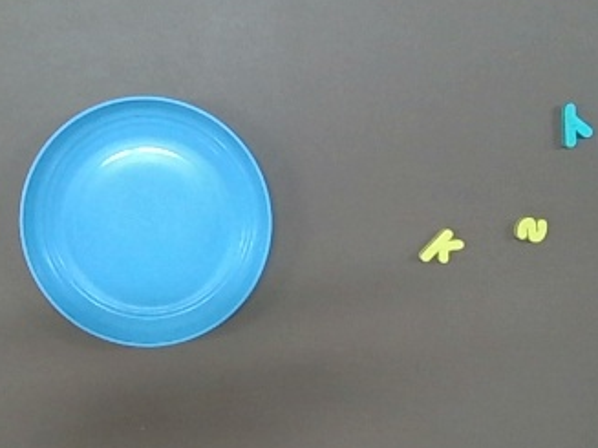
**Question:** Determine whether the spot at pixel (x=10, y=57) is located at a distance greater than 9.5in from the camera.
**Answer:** Yes

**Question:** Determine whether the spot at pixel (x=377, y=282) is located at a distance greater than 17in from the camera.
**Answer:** Yes

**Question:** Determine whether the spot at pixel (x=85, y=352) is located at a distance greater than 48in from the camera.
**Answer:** No

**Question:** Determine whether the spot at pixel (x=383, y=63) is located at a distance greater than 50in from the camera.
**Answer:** No

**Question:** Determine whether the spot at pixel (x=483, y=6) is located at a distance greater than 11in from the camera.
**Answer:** Yes

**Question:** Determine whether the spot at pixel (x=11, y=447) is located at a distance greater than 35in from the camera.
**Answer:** No

